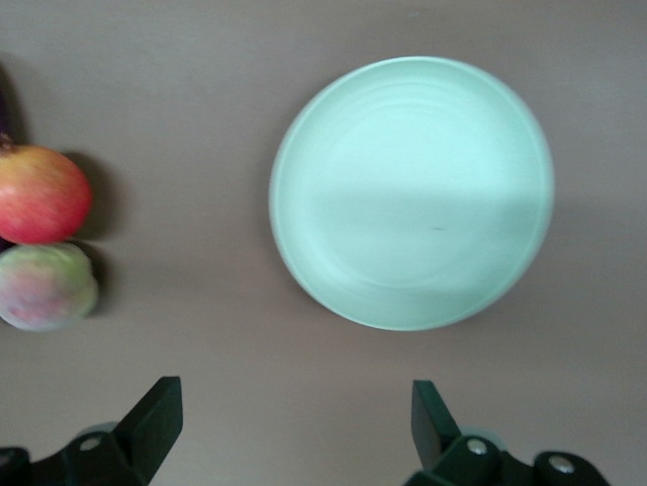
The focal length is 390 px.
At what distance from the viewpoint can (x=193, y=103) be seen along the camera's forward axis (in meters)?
0.331

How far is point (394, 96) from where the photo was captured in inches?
12.43

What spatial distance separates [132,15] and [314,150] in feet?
0.602

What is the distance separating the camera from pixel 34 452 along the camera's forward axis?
17.05 inches

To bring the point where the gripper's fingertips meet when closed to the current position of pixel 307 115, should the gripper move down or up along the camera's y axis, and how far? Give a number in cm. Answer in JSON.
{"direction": "up", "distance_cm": 16.1}

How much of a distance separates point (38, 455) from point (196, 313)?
0.858ft

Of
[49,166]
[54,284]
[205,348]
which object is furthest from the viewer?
[205,348]

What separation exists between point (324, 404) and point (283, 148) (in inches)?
10.28

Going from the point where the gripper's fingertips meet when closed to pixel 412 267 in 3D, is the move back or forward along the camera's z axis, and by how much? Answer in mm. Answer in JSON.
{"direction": "forward", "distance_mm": 194}

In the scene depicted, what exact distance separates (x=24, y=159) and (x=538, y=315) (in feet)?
1.492

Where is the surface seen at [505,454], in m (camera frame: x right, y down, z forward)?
(0.048, 0.056, 0.104)

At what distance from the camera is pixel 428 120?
0.324m

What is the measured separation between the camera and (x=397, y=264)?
357 mm

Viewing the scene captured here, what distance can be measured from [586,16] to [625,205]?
16.0cm

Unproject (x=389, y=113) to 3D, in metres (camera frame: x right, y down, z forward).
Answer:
(0.052, -0.108, 0.322)

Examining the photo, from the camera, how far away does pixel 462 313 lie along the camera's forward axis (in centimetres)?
34.9

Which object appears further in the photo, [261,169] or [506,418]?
[506,418]

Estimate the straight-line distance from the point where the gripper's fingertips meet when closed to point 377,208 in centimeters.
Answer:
21.0

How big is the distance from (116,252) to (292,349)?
193 mm

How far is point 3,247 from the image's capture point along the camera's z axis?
0.340m

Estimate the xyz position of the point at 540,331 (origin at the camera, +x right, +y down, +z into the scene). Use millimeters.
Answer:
(207, 84, 375)

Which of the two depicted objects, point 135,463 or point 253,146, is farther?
point 253,146

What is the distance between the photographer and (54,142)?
34.5 cm

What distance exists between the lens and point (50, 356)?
40.2 cm

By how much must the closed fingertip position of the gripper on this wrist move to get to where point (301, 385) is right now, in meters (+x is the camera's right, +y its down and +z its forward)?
(-0.014, 0.084, 0.236)

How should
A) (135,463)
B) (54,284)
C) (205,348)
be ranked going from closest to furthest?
(135,463) < (54,284) < (205,348)

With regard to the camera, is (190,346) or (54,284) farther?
(190,346)
